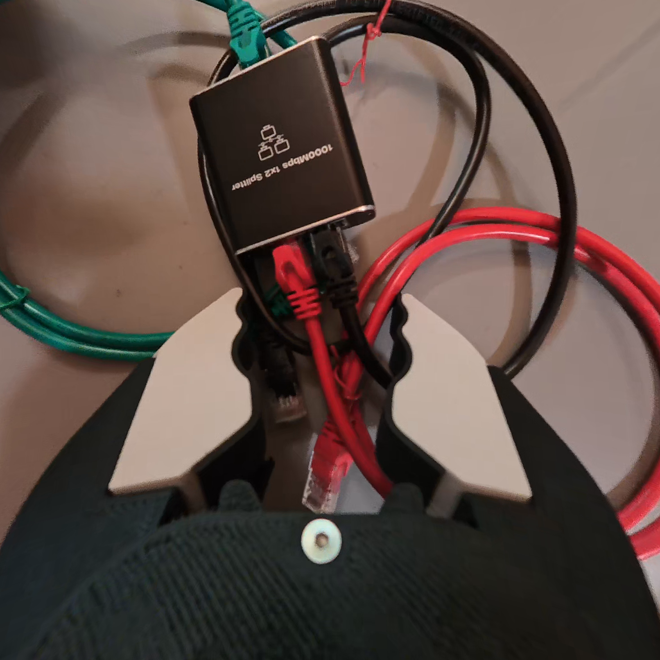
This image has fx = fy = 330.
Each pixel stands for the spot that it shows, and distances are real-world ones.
The segment joining the spot at x=263, y=330 and the spot at x=162, y=157 has a length of 96 mm.
The range from the camera to the spot at x=162, y=157 is 147 mm.
The photo places the spot at x=527, y=220 at a depth of 143 mm.
Of the spot at x=178, y=150 and the spot at x=246, y=590, the lower depth value goes to the spot at x=246, y=590.
From where the picture was taken, the spot at x=263, y=330 is about 131 mm away.
Relative to the camera, the spot at x=1, y=28 sits at a depth of 145 mm.
The z-distance from the camera to the spot at x=519, y=409 is 81 mm.
The distance of the spot at x=178, y=150 from the spot at x=246, y=590 is about 166 mm.
